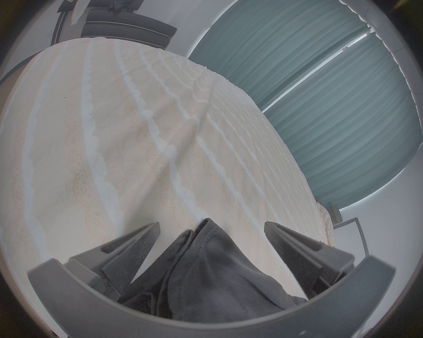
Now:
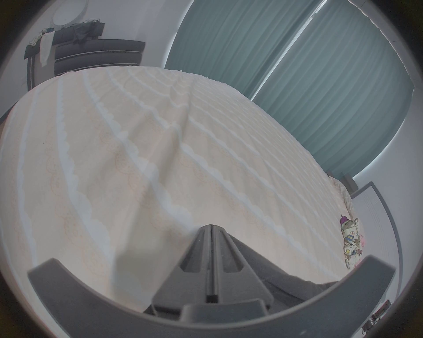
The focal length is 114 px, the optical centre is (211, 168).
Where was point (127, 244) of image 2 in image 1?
[134, 211]
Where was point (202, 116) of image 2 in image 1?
[217, 115]
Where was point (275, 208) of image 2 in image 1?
[263, 214]
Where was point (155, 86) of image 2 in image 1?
[180, 75]
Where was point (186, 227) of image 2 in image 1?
[188, 208]
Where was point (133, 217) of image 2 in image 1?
[146, 188]
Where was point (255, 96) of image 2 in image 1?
[267, 109]
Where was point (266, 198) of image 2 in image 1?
[257, 203]
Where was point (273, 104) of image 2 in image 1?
[281, 123]
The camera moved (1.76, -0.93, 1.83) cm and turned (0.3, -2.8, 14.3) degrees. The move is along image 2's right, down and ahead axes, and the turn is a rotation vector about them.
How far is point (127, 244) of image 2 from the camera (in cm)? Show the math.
Match in image 1: (134, 211)
Lens distortion: too large to triangulate
Depth by eye ≈ 7.0 cm
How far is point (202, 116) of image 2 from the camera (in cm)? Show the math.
Match in image 1: (217, 115)
Lens distortion: small
Without the rotation = (217, 115) rotated by (-0.3, 2.8, -14.3) degrees = (209, 115)
Parallax in x = 209 - 202 = 7 px, too small to triangulate
Depth by eye ≈ 26.5 cm
